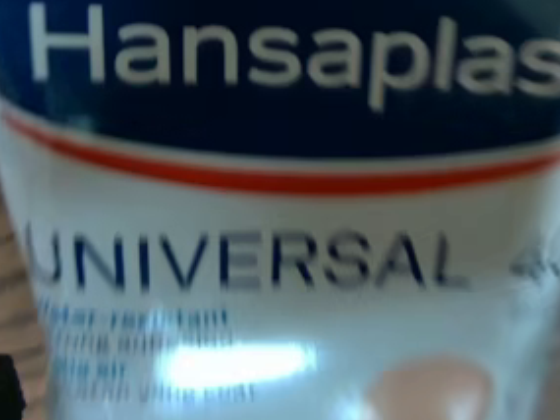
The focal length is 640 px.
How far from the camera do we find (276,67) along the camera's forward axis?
67 mm

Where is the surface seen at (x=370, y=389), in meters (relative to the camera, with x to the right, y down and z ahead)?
(0.013, 0.024, 0.089)

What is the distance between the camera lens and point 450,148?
0.07m

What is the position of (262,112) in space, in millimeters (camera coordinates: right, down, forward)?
(-2, -11, 69)

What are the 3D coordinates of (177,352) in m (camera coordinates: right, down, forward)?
(-0.013, 0.018, 0.084)

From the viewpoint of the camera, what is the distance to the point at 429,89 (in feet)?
0.22

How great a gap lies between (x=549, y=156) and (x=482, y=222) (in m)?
0.01

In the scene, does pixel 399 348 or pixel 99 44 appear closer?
pixel 99 44

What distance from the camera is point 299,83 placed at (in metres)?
0.07

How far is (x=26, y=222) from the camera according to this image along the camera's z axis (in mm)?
77

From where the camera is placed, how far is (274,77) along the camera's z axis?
0.07m

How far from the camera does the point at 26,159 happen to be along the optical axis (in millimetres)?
72

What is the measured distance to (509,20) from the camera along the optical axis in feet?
0.21

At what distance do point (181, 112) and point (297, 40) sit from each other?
0.01 metres

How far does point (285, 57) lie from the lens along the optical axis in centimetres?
6.6

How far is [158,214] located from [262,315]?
0.02m

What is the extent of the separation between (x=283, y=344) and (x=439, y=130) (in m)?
0.03

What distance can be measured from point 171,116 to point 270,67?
1.2cm

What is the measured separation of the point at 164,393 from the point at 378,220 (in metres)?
0.04
